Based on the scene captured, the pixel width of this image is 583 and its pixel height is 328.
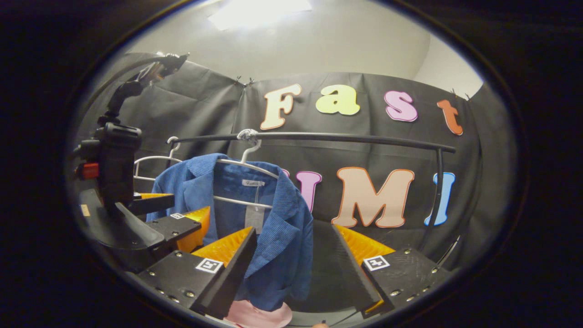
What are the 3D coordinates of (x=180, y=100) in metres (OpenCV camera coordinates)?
(-0.669, -0.452, 0.580)

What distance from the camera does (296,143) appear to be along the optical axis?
0.755 meters

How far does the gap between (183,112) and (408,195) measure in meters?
1.286

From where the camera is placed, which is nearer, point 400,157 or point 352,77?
point 400,157

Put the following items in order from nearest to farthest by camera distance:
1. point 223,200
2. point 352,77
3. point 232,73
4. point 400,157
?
point 223,200, point 400,157, point 352,77, point 232,73

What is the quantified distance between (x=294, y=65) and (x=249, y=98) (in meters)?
0.518

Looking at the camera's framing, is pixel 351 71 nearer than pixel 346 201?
No

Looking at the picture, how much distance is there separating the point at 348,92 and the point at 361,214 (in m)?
0.785

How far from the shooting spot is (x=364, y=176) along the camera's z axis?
22.56 inches

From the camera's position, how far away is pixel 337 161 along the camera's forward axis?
25.63 inches

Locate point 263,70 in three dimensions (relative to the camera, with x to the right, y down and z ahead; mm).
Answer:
(-274, -1049, 1078)

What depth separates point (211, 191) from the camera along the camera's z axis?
24.0 cm

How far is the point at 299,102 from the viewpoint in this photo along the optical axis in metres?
0.834

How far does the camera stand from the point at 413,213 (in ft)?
1.602

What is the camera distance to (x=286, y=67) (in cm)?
101.0

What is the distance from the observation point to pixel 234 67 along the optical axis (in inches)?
39.94

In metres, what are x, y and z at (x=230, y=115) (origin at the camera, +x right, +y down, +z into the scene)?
(-0.457, -0.436, 0.943)

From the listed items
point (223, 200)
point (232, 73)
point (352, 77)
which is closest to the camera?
point (223, 200)

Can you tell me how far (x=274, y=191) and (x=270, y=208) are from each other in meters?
0.051

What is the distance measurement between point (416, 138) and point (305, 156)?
0.627 m

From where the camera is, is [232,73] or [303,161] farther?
[232,73]

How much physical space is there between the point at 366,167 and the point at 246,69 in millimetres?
1442

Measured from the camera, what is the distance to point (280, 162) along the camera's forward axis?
0.769m
